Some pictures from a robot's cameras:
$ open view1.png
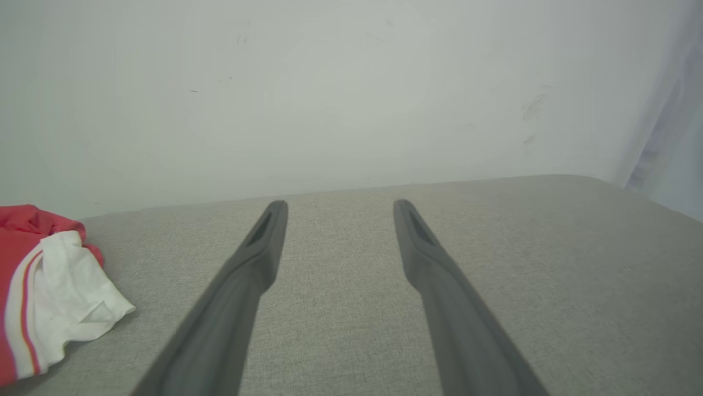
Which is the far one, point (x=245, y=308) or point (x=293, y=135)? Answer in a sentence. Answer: The more distant is point (x=293, y=135).
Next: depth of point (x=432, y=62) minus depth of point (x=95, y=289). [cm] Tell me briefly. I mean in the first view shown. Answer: Close to 36.9 cm.
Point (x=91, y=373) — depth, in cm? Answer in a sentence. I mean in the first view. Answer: It's 19.0 cm away.
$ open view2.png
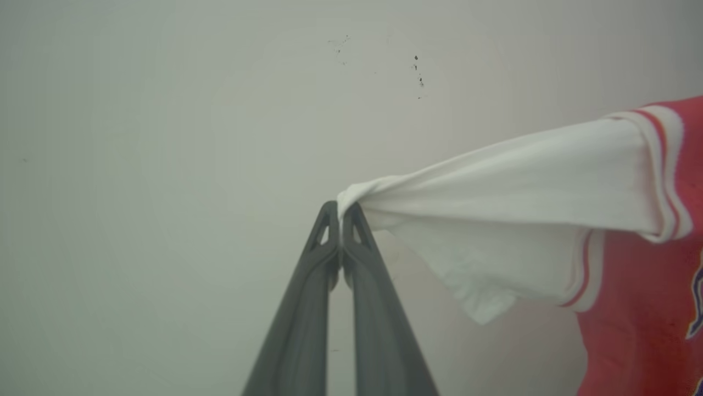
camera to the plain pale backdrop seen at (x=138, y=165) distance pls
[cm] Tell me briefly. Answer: Approximately 38.7 cm.
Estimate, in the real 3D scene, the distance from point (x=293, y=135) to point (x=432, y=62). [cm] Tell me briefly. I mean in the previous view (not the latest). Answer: About 36.3 cm, straight-line.
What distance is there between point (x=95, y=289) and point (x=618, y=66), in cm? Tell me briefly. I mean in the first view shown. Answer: 119.5 cm or so.
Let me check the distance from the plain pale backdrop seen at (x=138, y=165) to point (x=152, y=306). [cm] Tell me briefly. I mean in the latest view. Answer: Roughly 22.5 cm in a straight line.
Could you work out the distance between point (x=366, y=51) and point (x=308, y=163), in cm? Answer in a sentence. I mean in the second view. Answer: The distance is about 15.4 cm.
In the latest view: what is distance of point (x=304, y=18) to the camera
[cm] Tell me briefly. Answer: Roughly 33.1 cm from the viewpoint.
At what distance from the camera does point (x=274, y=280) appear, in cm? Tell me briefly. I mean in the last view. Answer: 41.3 cm or so.
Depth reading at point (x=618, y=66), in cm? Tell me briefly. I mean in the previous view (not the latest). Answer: About 70.8 cm.
